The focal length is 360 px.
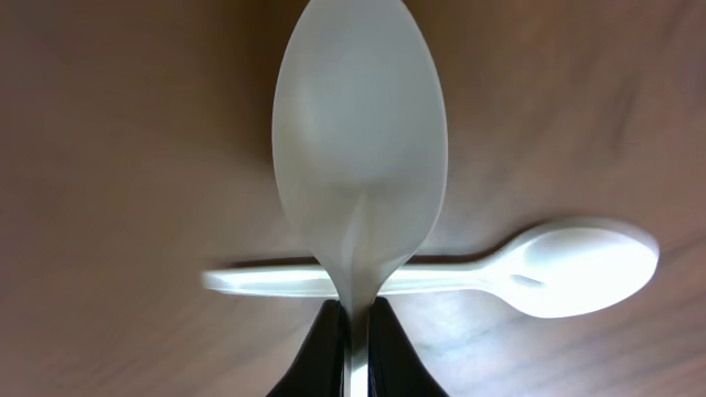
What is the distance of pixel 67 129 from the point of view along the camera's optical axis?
0.131 metres

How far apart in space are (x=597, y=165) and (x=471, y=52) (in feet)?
0.203

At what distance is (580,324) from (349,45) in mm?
143

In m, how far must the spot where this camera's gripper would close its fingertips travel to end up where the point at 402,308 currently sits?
0.058

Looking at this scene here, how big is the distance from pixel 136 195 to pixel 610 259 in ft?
0.609

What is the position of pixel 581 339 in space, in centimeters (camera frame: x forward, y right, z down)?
(14.9, 9.8, 6.0)

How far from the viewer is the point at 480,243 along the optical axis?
13.8 cm

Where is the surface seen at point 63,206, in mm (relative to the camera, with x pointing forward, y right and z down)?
(140, -113, 4)

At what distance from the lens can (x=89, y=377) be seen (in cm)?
16.5

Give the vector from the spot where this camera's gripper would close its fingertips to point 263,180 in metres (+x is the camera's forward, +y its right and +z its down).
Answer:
(0.039, -0.032, -0.041)

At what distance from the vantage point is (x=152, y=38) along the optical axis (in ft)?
0.396

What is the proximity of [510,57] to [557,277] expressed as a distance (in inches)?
3.40

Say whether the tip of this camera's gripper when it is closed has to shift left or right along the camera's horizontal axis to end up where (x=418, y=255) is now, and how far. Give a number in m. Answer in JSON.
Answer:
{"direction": "right", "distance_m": 0.027}

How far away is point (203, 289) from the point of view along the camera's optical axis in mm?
149

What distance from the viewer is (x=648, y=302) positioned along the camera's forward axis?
0.143 metres

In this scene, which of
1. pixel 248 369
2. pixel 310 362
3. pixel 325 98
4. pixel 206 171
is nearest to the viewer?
pixel 310 362

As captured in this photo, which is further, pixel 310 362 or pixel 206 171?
pixel 206 171

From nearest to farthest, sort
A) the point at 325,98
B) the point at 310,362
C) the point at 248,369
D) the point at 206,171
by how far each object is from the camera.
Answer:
the point at 310,362, the point at 325,98, the point at 206,171, the point at 248,369

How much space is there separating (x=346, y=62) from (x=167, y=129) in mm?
71

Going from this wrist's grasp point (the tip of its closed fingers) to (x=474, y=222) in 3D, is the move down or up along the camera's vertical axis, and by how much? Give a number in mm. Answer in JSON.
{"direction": "up", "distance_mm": 25}

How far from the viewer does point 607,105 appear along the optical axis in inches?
4.79

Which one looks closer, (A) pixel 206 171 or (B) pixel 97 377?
(A) pixel 206 171

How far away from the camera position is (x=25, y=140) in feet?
0.436

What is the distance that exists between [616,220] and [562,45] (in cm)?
6.8

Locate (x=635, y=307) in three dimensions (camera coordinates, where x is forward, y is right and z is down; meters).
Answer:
(0.144, 0.116, 0.045)

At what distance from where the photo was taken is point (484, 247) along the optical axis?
0.139m

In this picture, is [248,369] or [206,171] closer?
[206,171]
